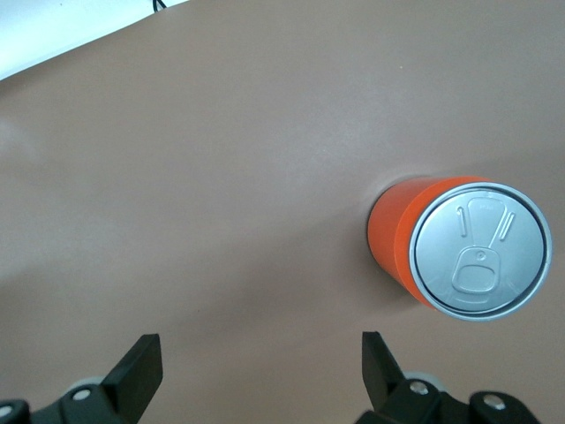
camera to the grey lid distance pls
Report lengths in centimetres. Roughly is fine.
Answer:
39
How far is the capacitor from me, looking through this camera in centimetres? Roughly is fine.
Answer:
not found
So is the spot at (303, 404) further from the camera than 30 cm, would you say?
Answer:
yes
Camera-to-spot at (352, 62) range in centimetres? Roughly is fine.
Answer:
58
